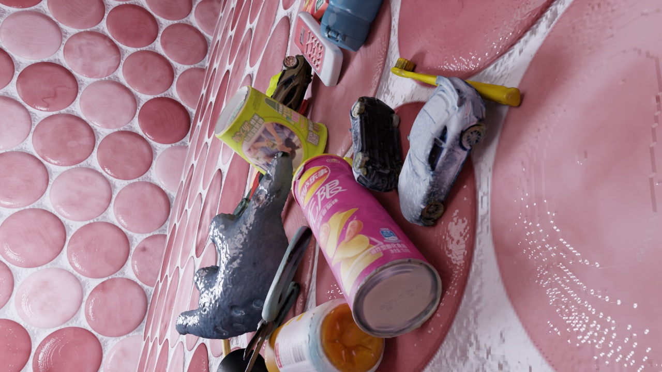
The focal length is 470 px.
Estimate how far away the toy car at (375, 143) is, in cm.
45.6
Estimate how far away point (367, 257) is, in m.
0.391
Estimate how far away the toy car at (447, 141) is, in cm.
36.6
